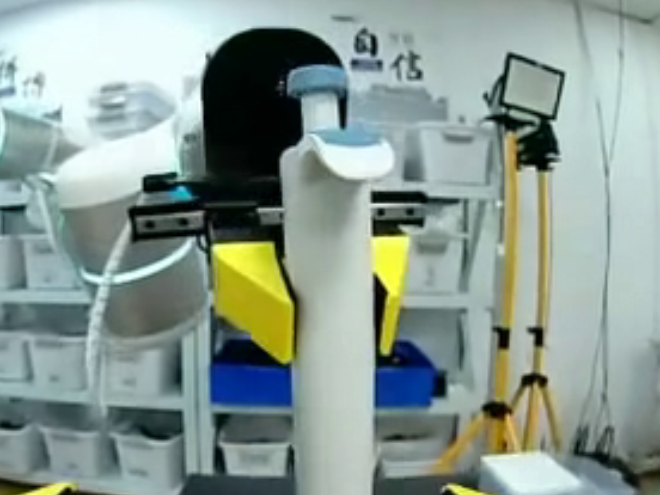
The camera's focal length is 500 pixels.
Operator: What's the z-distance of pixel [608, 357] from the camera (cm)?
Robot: Around 245.7 cm.
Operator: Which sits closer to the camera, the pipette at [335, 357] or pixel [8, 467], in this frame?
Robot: That would be the pipette at [335, 357].
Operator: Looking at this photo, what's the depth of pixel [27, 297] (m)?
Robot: The depth is 1.836 m.
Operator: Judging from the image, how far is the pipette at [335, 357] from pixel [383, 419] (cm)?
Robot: roughly 223.2 cm
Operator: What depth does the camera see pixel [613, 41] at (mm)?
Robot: I'd say 2509 mm.
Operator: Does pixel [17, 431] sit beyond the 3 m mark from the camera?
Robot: No
